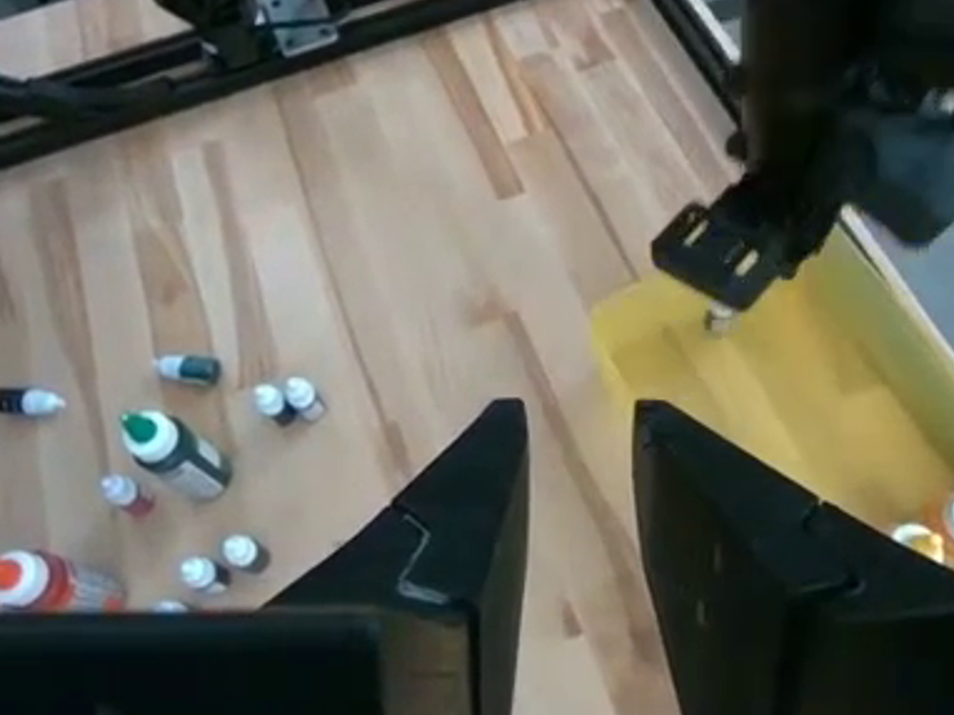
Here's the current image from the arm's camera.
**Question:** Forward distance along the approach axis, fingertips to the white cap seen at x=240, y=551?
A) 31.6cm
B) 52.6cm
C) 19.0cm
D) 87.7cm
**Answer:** A) 31.6cm

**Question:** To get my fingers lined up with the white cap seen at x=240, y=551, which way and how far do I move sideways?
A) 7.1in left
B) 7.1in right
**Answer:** A) 7.1in left

